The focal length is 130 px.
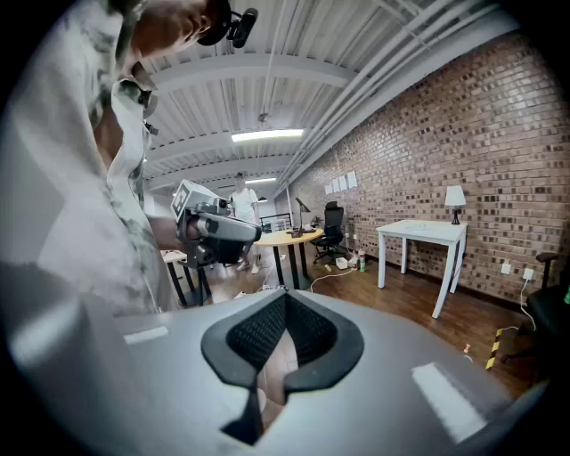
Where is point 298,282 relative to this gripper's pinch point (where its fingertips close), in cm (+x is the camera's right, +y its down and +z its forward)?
(15.8, 69.8, 152.6)

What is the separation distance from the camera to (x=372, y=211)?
188.6 cm

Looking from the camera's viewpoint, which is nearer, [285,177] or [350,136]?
[350,136]

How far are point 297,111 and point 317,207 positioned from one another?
2.360 m

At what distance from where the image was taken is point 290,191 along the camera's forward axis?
514.9 centimetres

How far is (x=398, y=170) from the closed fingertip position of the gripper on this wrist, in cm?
200.8

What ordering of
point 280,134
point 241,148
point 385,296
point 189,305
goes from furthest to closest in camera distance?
point 241,148
point 280,134
point 189,305
point 385,296

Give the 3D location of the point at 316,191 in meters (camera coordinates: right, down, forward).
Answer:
(0.811, -0.909, 3.566)

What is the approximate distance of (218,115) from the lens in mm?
1842

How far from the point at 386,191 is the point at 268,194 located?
3945 mm

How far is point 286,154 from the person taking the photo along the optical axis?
403.6 centimetres

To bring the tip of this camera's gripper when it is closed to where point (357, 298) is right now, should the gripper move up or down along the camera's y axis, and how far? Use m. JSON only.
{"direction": "down", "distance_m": 0.752}

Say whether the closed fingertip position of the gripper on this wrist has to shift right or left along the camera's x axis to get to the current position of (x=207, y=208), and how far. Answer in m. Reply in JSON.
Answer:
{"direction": "left", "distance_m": 0.133}

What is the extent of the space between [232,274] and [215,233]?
254.1 centimetres

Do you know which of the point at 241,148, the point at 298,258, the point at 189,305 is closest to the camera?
the point at 189,305

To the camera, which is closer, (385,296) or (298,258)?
(385,296)

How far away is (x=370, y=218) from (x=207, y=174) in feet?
14.599

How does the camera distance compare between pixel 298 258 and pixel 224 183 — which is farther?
pixel 224 183

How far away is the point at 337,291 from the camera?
1.443 metres

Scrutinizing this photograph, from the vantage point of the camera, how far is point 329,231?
232.6cm

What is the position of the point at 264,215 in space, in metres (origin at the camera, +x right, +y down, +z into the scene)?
(-0.824, -0.342, 4.965)

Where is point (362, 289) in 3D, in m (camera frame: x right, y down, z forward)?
(0.894, 0.765, 1.369)

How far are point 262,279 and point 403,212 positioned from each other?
7.438 feet

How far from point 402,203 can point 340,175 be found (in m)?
1.373

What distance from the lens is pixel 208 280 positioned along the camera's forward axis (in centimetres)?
219.4

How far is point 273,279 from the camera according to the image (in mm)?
2029

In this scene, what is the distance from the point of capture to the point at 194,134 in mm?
2161
